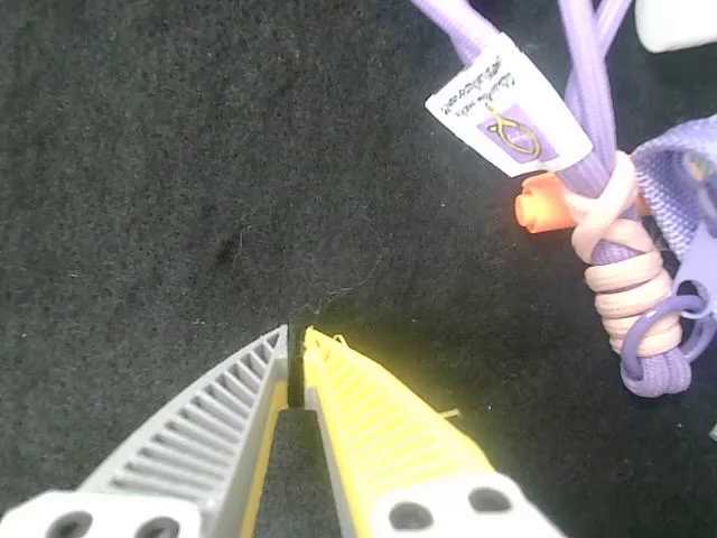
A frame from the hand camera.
Give me the depth of the spot at pixel (x=366, y=76).
Roughly 13.6 cm.
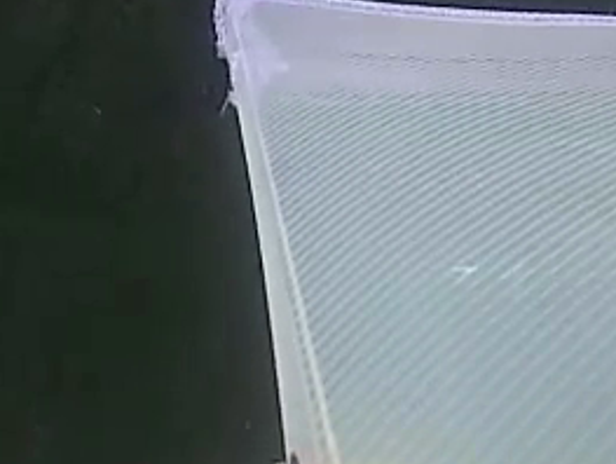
Give me the depth of the spot at pixel (x=357, y=233).
Roughly 24.8 cm.
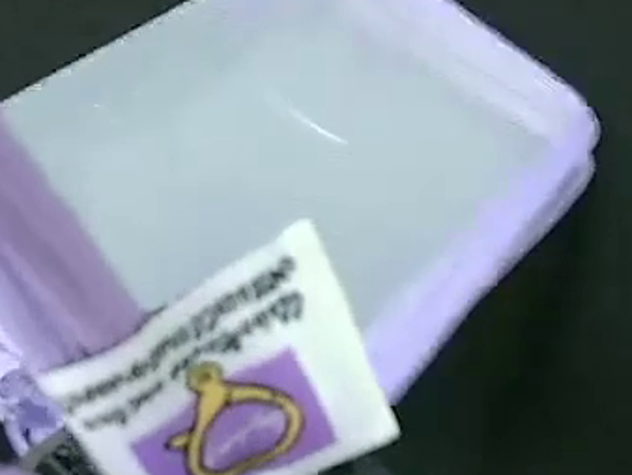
Give me the depth of the spot at pixel (x=460, y=32).
Roughly 31.9 cm.
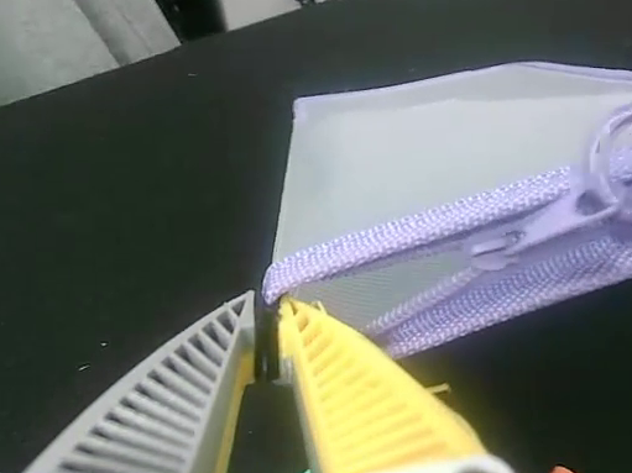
Give me the depth of the spot at pixel (x=17, y=311).
Roughly 26.8 cm.
